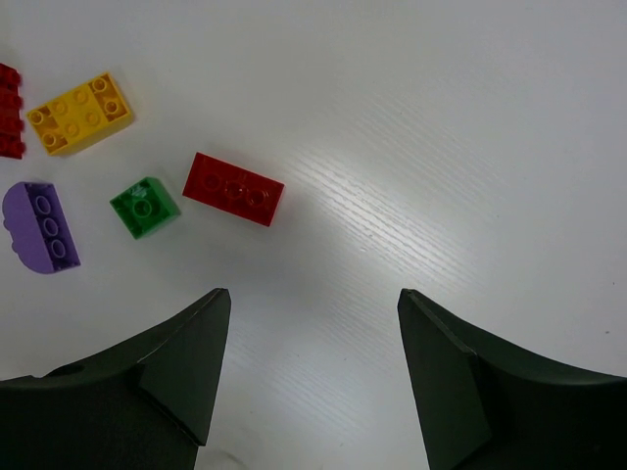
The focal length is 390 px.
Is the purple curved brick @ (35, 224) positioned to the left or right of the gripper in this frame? left
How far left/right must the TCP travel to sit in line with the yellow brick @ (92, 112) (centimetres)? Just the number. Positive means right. -14.8
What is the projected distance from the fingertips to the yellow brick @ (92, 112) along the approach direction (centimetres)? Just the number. 15.2
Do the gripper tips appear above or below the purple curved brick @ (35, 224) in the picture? below
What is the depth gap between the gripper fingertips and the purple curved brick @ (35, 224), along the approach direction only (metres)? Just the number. 0.093
